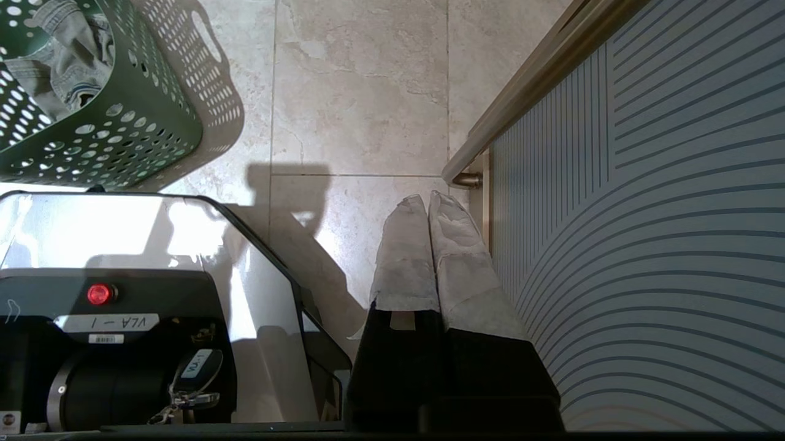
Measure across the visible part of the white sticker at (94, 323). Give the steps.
True span: about 11.9 cm
Opposite edges: (56, 324), (158, 322)
Span in pixels = sqrt((158 - 56)^2 + (324 - 322)^2) = 102 px
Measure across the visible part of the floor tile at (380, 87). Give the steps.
True span: about 32.1 cm
Opposite edges: (275, 87), (446, 87)
Span in pixels = 446 - 275 = 171 px
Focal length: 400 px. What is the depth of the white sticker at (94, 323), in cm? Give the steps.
Distance = focal length * true span / span in pixels = 400 * 11.9 / 102 = 46.7 cm
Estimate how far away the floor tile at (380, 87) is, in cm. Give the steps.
Distance = focal length * true span / span in pixels = 400 * 32.1 / 171 = 75.1 cm
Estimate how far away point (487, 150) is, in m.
0.64
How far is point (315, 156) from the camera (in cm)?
72.9
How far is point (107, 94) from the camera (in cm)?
42.9
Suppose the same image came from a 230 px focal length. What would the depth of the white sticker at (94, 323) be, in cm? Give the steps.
Distance = focal length * true span / span in pixels = 230 * 11.9 / 102 = 26.8 cm
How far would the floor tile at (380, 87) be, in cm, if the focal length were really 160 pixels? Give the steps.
Distance = focal length * true span / span in pixels = 160 * 32.1 / 171 = 30.0 cm
